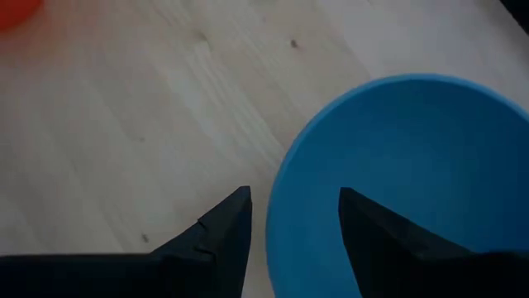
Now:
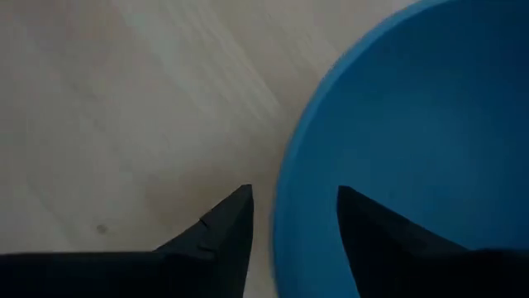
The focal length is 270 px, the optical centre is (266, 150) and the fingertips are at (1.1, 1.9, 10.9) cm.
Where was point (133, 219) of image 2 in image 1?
[168, 233]
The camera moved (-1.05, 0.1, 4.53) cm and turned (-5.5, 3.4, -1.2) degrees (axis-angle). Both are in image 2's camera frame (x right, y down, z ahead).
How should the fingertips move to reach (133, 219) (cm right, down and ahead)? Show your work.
In image 1: (168, 233)
Lens distortion: small
With the camera's turn undone = (168, 233) rotated by (5.5, -3.4, 1.2) degrees = (151, 205)
Parallax in x = 151 − 133 = 18 px
Pixels from centre = 151 − 266 = -115 px
Depth = (focal length × move right − pixels from centre × move ahead) / parallax = (270 × (-1.05) − (-115) × 4.53) / 18 = (-283.5 − (-520.95)) / 18 = 237.45 / 18 = 13.2 cm
Right of the camera = (x − centre x) × depth / focal length = (133 − 266) × 13.2 / 270 = -6.5 cm
Down from the camera = (y − centre y) × depth / focal length = (219 − 150) × 13.2 / 270 = 3.4 cm
Offset = (right, down, depth) − fingertips = (-6.5, 3.4, 13.2) − (1.1, 1.9, 10.9) = (-7.6, 1.5, 2.3) cm
Would closing now pinch that exact spot? no
